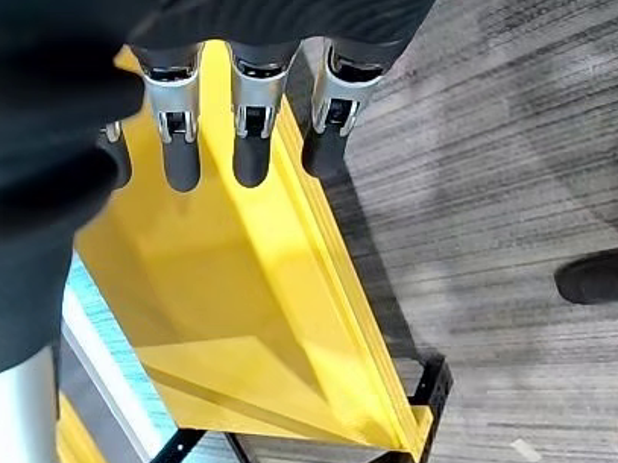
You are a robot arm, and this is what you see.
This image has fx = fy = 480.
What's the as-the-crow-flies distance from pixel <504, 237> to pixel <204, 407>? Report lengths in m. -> 0.495 m
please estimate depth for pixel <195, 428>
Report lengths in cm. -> 78.1 cm
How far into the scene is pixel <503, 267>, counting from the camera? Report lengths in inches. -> 26.3 in
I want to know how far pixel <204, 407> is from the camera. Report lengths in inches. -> 29.0 in
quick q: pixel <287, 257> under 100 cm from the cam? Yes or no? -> yes
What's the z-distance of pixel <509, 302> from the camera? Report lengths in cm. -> 68.5 cm
